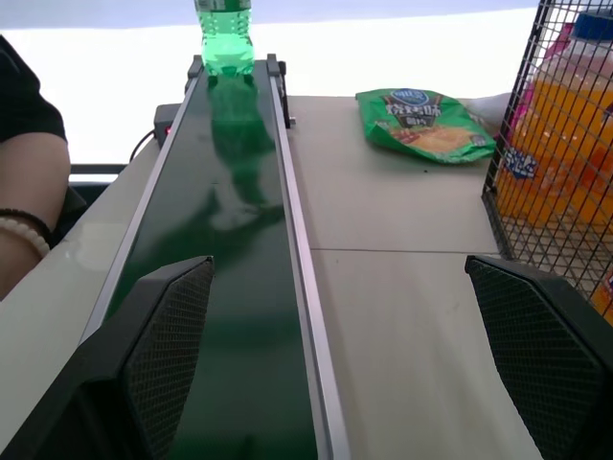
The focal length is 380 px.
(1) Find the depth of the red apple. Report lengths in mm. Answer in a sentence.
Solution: I can't tell, because I don't see any red apple.
(2) Between the green snack bag at column 425, row 111 and the spot at pixel column 356, row 172, how far is it (mm)? Tell me briefly.
Solution: 150 mm or so.
(3) Tell me: the spot at pixel column 370, row 168 or the spot at pixel column 400, row 239, which is nearer the camera? Answer in a sentence.
Solution: The spot at pixel column 400, row 239 is closer.
